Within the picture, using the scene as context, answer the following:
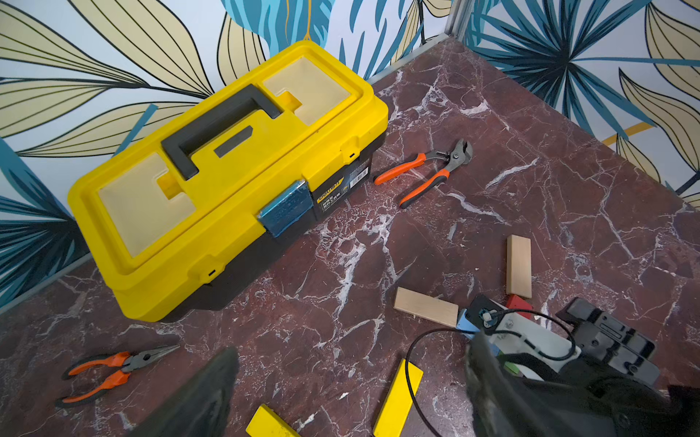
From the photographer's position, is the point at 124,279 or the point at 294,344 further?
the point at 294,344

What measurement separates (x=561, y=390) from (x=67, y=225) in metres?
0.641

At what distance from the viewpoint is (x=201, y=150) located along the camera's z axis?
0.272m

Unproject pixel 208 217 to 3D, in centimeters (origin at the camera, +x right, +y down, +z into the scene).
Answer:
(-13.7, 0.1, 23.8)

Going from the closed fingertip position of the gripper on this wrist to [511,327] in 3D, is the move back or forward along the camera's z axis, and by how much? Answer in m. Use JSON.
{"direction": "forward", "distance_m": 0.150}

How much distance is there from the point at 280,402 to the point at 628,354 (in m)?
0.385

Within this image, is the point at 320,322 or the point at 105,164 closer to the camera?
the point at 105,164

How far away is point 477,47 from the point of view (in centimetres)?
63.9

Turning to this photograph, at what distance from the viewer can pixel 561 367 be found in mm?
229

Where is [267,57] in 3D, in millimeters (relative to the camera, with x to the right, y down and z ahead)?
(-136, -249, 408)

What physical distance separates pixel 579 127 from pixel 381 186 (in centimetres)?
42.3

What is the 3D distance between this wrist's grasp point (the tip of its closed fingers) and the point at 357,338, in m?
0.289

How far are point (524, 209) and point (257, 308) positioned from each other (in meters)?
0.475

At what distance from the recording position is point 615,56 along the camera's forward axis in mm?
445

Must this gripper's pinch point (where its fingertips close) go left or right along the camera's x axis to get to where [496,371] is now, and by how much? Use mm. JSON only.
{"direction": "right", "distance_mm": 45}

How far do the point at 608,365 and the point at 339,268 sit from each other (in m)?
0.310

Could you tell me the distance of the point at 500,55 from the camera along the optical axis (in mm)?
602

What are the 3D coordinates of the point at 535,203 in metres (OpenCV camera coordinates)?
(0.331, -0.024, 0.435)

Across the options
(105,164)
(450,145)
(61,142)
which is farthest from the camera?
(450,145)

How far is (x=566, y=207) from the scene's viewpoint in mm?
430

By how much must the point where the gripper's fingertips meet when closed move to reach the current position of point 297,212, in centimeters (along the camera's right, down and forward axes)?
(-6.6, -5.6, 21.2)

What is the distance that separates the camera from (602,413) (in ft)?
0.499

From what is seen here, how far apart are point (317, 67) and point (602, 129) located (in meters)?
0.613

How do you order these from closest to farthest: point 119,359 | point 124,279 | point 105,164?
point 124,279 → point 105,164 → point 119,359

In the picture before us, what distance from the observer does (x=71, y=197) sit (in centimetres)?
25.0

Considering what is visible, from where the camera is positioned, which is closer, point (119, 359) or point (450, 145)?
point (119, 359)

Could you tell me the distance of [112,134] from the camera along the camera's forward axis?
0.344 meters
